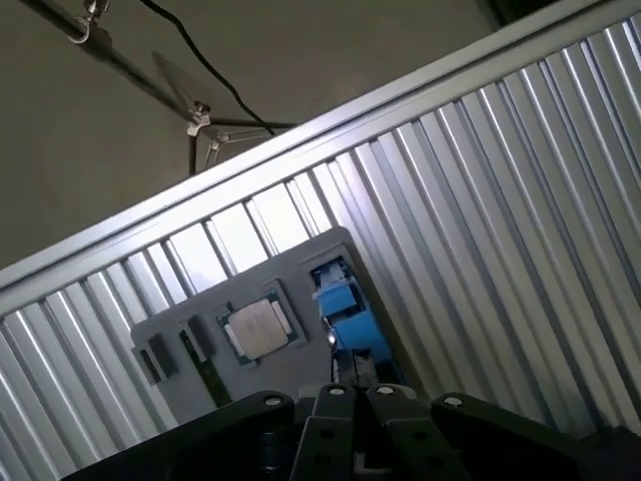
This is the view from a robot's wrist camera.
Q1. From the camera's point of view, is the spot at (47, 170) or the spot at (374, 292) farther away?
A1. The spot at (47, 170)

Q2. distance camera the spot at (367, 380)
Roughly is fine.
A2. Around 14cm

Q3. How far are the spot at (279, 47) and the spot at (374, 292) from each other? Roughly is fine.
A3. Around 102cm

